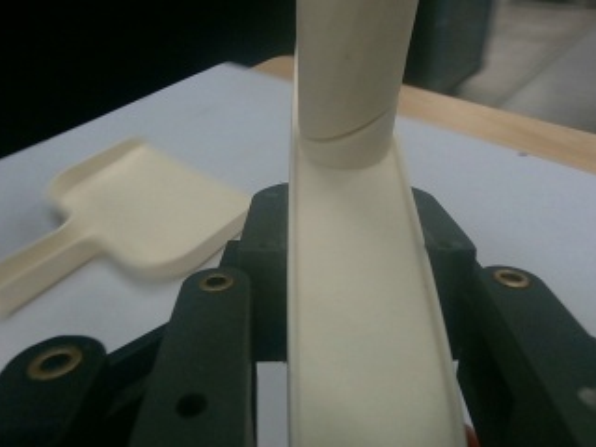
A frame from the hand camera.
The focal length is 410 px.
Could you estimate how far pixel (276, 239) is from the camera in centimeters?
Answer: Around 8.5 cm
How far does the camera sit from pixel (580, 58) in centimeters?
Answer: Around 206.1 cm
What depth would a depth sensor at the camera report for pixel (185, 231) in centimeters?
Answer: Around 29.9 cm
Compute the depth of pixel (148, 99) in camera coordinates. (Unit: centimeters)
Answer: Around 48.7 cm
How far from the camera would you say pixel (470, 45) is in centimeters?
Answer: Around 168.7 cm
Which of the two, pixel (481, 71) or pixel (379, 325), is further from the camera?
Answer: Pixel (481, 71)
